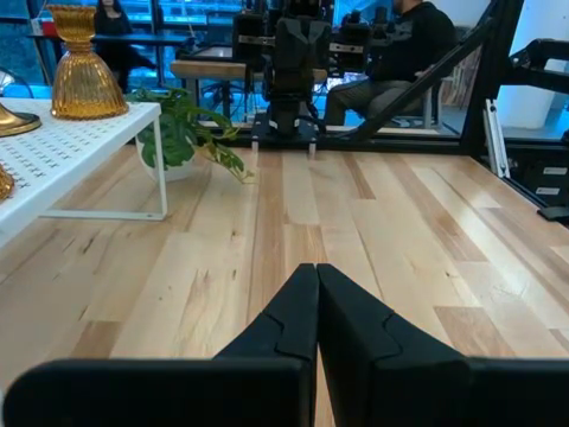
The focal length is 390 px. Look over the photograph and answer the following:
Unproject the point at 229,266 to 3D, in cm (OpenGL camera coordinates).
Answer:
(-5.8, -5.5, -40.0)

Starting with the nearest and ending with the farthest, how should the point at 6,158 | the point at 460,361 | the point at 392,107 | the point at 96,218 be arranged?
the point at 460,361 → the point at 6,158 → the point at 96,218 → the point at 392,107

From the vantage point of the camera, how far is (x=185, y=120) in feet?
1.78

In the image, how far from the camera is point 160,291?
358 mm

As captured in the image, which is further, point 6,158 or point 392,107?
point 392,107

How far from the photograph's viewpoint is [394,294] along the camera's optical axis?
369mm

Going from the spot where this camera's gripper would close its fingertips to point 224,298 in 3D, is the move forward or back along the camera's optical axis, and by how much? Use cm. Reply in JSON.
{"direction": "forward", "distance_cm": 24.4}

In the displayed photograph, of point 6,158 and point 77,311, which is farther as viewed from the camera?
point 77,311

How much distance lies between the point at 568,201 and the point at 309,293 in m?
0.91

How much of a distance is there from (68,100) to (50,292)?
0.18 m

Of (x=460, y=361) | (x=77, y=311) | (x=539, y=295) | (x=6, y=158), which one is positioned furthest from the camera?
(x=539, y=295)

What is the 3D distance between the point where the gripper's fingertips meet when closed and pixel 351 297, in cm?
2.7

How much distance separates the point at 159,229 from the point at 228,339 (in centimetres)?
20.1

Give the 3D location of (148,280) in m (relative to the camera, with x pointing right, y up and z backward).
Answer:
(-0.132, -0.065, -0.372)

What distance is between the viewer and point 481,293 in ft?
1.23

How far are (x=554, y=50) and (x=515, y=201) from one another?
1.472ft

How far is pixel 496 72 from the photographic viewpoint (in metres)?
0.68

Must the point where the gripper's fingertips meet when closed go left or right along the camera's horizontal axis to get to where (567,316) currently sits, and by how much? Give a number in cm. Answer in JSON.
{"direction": "right", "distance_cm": 25.2}

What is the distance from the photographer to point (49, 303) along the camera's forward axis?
33.5cm

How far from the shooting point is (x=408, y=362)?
0.06 meters

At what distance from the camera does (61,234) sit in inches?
17.29

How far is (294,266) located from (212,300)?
97mm

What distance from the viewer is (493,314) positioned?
0.35 m

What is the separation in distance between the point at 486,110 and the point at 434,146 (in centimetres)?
10.9

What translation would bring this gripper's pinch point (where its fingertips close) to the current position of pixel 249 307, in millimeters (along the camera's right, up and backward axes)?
(-41, -64, -234)

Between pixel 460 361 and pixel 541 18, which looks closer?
pixel 460 361

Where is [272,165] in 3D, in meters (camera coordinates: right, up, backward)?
(-0.022, 0.083, -0.670)
